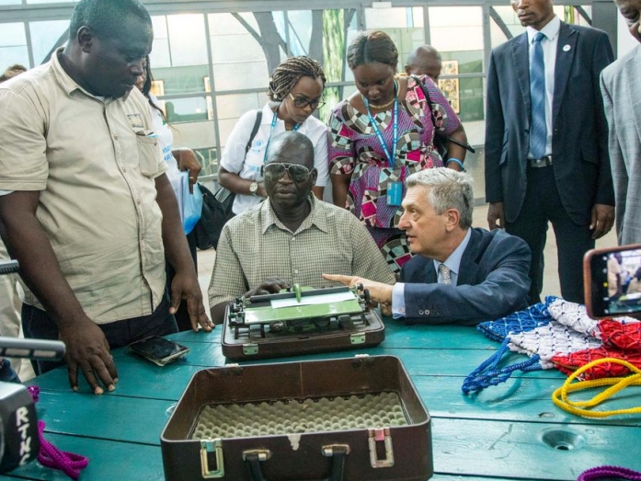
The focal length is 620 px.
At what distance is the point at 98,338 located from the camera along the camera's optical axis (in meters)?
1.59

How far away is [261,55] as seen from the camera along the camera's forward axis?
6.44m

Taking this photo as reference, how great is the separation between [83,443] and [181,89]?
17.4ft

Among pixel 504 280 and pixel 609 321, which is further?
pixel 504 280

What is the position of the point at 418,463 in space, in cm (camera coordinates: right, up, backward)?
(16, -37, -106)

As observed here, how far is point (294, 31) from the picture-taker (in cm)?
657

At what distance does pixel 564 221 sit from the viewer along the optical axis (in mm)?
3087

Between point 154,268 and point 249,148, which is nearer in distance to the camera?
point 154,268

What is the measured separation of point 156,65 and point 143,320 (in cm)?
464

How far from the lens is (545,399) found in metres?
1.46

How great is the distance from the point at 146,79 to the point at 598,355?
2.29m

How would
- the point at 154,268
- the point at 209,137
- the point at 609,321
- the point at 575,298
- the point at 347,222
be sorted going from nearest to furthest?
the point at 609,321 → the point at 154,268 → the point at 347,222 → the point at 575,298 → the point at 209,137

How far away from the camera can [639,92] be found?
7.78 feet

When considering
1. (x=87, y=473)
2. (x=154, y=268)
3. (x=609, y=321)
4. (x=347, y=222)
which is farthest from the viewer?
(x=347, y=222)

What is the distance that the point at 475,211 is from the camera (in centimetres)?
755

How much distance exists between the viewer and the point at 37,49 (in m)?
5.50

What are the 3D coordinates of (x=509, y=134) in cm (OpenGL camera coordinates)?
(94, 53, -315)

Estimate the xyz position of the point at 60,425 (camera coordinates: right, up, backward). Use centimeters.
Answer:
(-61, -43, -142)

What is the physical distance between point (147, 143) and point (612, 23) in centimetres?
800

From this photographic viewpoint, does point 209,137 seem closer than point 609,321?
No

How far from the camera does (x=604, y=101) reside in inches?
102

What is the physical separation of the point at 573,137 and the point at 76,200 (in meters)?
2.28

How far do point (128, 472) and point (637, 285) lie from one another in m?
1.05
